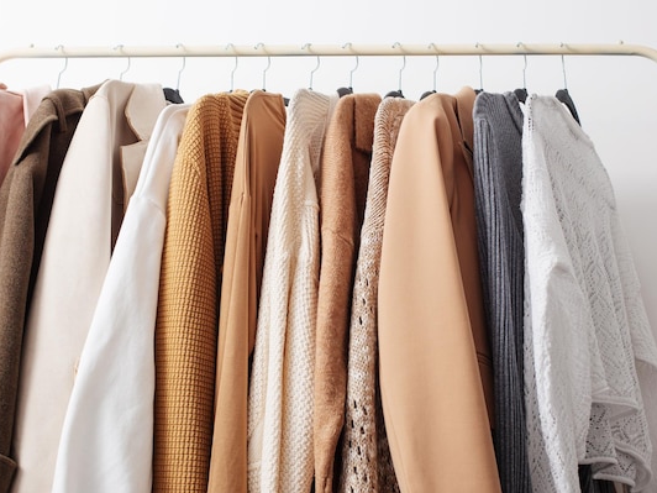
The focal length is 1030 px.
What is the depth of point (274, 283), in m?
1.26
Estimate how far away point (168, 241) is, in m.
1.26
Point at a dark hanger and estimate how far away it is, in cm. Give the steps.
Location: (177, 90)
Edge pixels: (172, 103), (178, 45)
Span in pixels = √((178 − 172)² + (103 − 45)²) = 58 px
Physical span ≈ 8.7 cm
Distance = focal length × physical span ÷ span in pixels = 1030 × 8.7 ÷ 58 = 154.5 cm
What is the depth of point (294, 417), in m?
1.22
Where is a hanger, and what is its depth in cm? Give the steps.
Location: (566, 93)
Edge pixels: (562, 43), (579, 124)
Span in pixels = √((579 − 562)² + (124 − 43)²) = 83 px
Physical span ≈ 11.9 cm
Distance = focal length × physical span ÷ span in pixels = 1030 × 11.9 ÷ 83 = 147.7 cm
